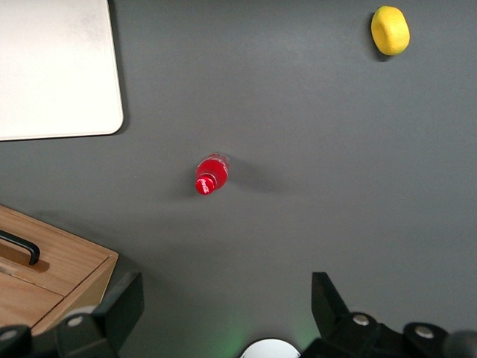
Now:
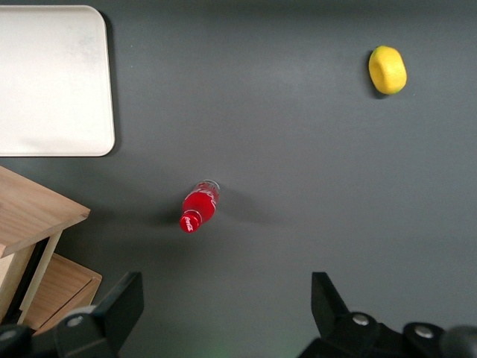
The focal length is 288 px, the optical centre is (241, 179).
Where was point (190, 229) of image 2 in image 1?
[206, 191]
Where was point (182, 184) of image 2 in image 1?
[192, 157]
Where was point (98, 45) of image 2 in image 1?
[101, 22]
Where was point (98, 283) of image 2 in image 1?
[115, 260]
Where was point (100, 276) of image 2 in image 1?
[116, 253]
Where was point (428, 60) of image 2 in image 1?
[431, 18]
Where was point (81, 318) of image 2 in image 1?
on the gripper
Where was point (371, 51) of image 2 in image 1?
[373, 12]
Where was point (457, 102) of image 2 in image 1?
[462, 60]
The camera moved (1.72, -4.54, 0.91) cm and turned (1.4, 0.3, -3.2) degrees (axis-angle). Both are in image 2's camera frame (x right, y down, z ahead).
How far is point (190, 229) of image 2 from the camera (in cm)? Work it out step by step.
In image 1: (206, 191)
Lens distortion: small
Corrected for the turn = (206, 191) rotated by (-1.4, -0.3, 3.2) degrees = (204, 196)
Shift in y = 196 - 229 = -33 px
Pixels from centre = 196 - 179 = 17 px
Depth = (focal length × move down - pixels from centre × move ahead) / shift = (288 × (-4.54) - 17 × 0.91) / (-33) = (-1307.52 - 15.47) / (-33) = -1322.99 / (-33) = 40.1 cm
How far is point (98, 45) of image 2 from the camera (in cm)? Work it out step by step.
In image 1: (101, 22)
Lens distortion: small
Corrected for the turn = (101, 22) rotated by (-1.4, -0.3, 3.2) degrees = (110, 23)
Shift in y = 23 - 45 = -22 px
Pixels from centre = 23 - 179 = -156 px
Depth = (focal length × move down - pixels from centre × move ahead) / shift = (288 × (-4.54) - (-156) × 0.91) / (-22) = (-1307.52 - (-141.96)) / (-22) = -1165.56 / (-22) = 53.0 cm
